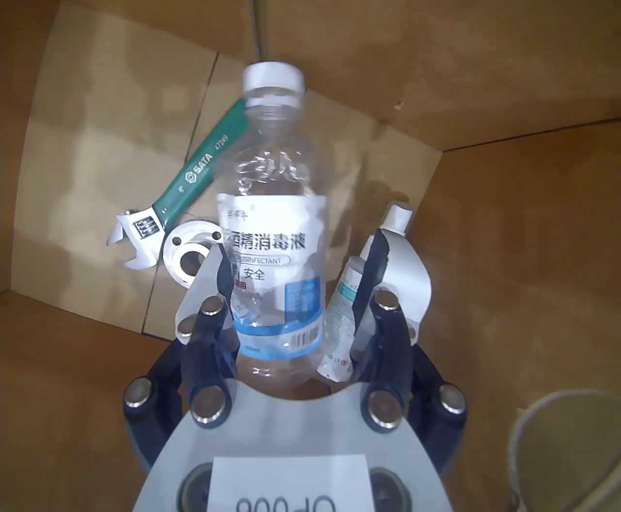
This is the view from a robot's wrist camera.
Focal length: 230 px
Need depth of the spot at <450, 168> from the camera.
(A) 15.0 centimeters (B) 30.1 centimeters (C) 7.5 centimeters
A
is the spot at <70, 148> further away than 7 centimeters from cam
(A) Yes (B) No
A
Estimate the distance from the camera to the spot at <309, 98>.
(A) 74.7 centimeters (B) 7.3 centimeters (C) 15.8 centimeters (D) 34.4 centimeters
C
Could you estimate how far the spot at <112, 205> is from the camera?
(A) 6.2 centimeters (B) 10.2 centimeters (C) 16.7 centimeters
C
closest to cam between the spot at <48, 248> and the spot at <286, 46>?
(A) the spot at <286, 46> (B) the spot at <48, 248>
A
